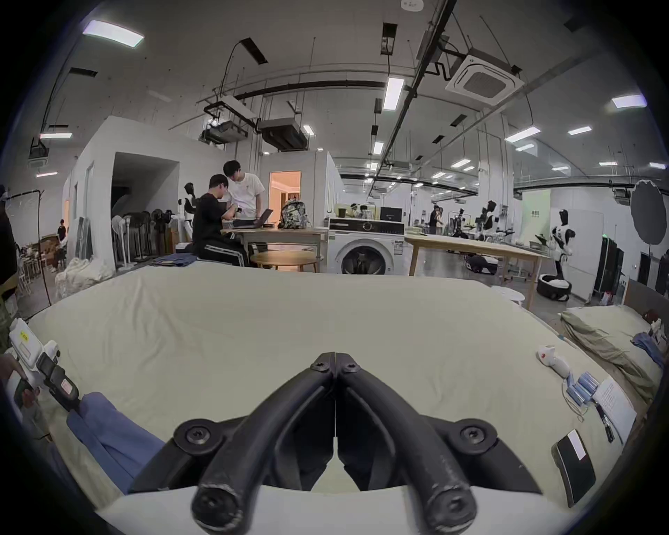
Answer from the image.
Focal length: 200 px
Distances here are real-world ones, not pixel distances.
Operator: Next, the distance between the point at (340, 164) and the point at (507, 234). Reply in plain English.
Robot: Close to 23.1 ft.
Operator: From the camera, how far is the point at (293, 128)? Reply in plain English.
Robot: About 14.8 ft.
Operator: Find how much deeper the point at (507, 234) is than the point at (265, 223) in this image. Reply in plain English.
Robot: It's 3.9 ft farther away.
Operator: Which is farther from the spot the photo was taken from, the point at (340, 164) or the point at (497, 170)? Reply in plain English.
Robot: The point at (340, 164) is further away.
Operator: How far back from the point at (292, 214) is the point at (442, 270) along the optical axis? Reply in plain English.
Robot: Something like 7.2 ft.
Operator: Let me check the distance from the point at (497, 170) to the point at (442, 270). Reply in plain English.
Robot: About 14.3 ft, straight-line.
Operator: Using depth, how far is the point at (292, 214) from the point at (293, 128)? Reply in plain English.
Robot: That's roughly 14.5 ft.
